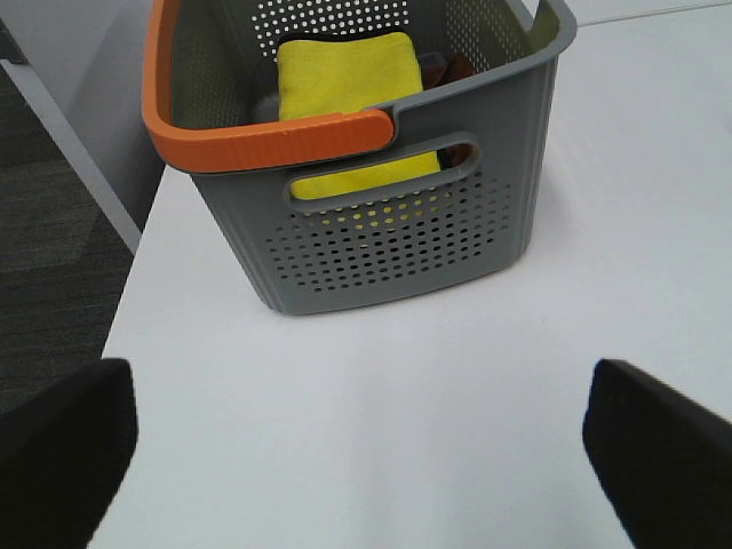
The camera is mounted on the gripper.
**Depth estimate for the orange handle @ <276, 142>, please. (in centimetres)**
The depth is 28.8 cm.

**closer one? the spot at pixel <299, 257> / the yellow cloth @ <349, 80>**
The spot at pixel <299, 257>.

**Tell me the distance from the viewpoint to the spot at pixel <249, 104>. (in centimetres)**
I'd estimate 58.5 cm.

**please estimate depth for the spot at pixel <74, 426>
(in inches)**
About 3.8 in.

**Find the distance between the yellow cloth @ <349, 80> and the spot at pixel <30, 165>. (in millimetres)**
roughly 1888 mm

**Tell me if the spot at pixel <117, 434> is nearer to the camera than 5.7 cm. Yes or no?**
no

